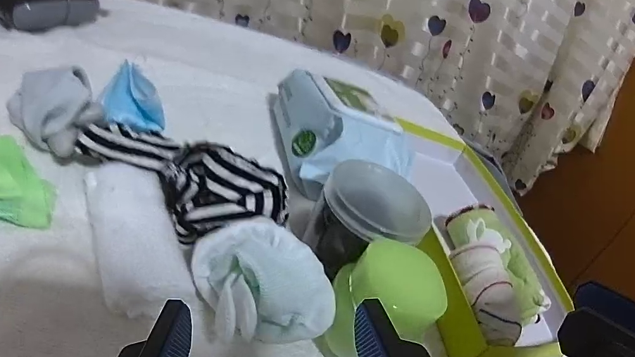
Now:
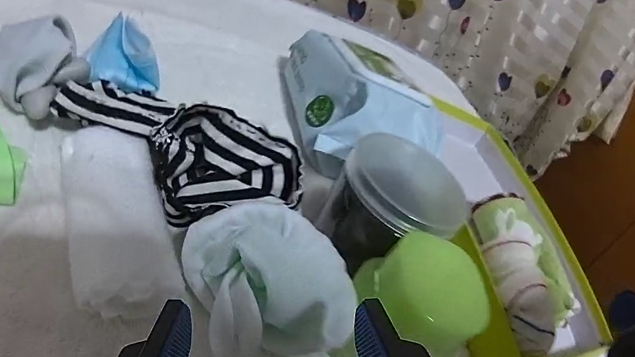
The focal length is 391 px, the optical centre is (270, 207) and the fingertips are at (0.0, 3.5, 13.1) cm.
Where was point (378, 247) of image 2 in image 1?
[353, 254]
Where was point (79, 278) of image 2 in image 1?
[108, 285]
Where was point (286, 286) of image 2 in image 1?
[277, 285]
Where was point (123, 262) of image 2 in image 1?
[144, 272]
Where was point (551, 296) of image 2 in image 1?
[518, 293]
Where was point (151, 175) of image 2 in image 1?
[163, 202]
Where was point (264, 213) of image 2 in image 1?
[257, 229]
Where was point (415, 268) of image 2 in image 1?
[382, 269]
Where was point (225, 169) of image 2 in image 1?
[223, 195]
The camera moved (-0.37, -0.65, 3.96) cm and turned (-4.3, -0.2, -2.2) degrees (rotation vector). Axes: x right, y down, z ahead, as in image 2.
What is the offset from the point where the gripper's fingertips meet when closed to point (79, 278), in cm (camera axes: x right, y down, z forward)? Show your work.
In image 1: (108, 285)
Lens distortion: too large to triangulate
Estimated depth ≈ 14.3 cm
Right of the camera ≈ -7.7 cm
Down from the camera ≈ 2.9 cm
Offset = (right, down, depth) − fingertips = (-7.7, 2.9, 14.3) − (0.0, 3.5, 13.1) = (-7.7, -0.6, 1.2) cm
Would closing now pinch that exact spot? no
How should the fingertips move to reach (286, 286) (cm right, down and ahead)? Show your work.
In image 1: (277, 285)
Lens distortion: small
Corrected for the turn = (277, 285) rotated by (4.3, 0.2, 2.2) degrees = (276, 255)
Disparity in y = 255 − 286 = -31 px
Pixels from centre = 255 − 207 = 48 px
Depth = (focal length × move down − pixels from centre × move ahead) ÷ disparity = (391 × (-0.65) − 48 × 3.96) ÷ (-31) = (-254.15 − 190.08) ÷ (-31) = -444.23 ÷ (-31) = 14.3 cm
Right of the camera = (x − centre x) × depth ÷ focal length = (286 − 270) × 14.3 ÷ 391 = 0.6 cm
Down from the camera = (y − centre y) × depth ÷ focal length = (286 − 207) × 14.3 ÷ 391 = 2.9 cm
Offset = (right, down, depth) − fingertips = (0.6, 2.9, 14.3) − (0.0, 3.5, 13.1) = (0.6, -0.6, 1.2) cm
Would closing now pinch that exact spot? maybe
